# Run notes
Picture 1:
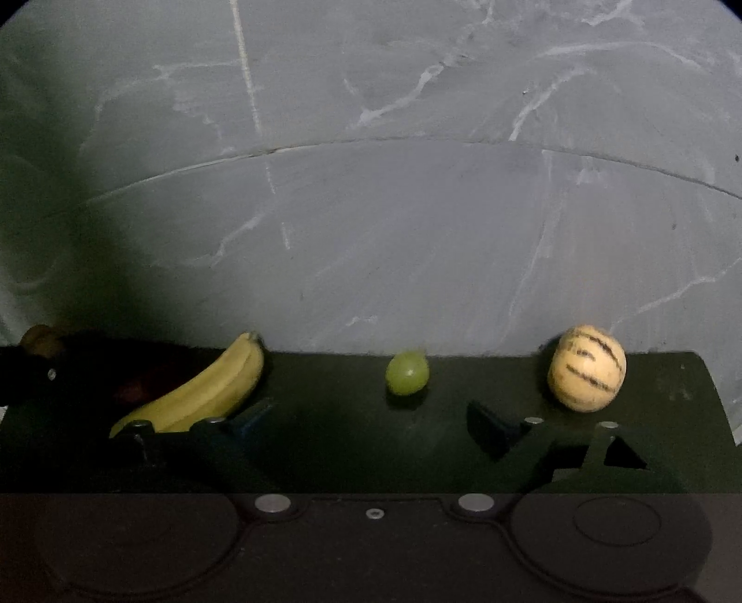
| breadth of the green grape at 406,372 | 0.03 m. |
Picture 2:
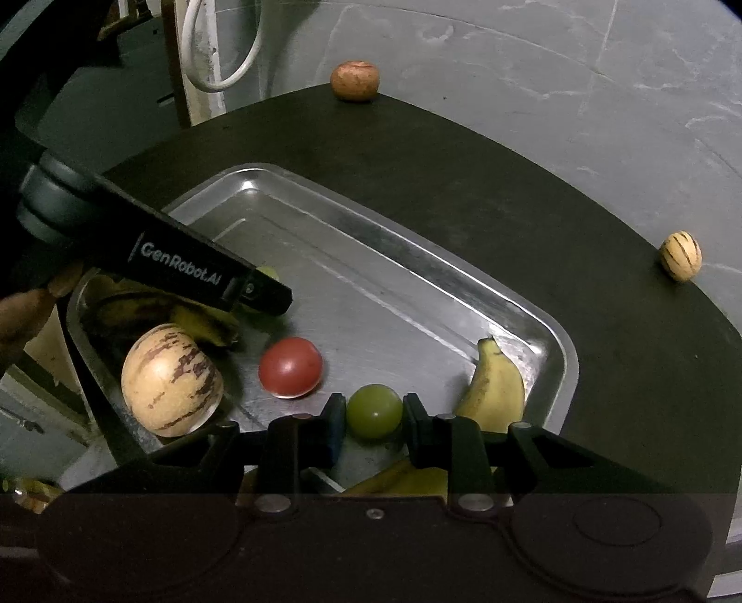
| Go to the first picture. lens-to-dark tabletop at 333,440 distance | 0.20 m. |
